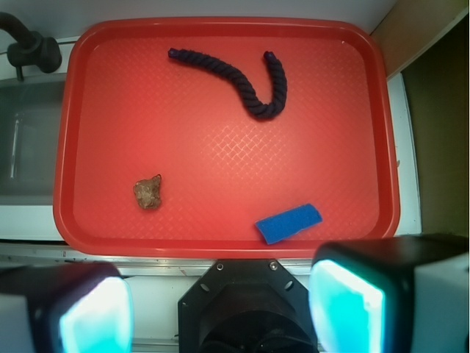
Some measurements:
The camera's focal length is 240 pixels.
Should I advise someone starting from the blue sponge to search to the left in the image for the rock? Yes.
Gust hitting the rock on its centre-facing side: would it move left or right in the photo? Left.
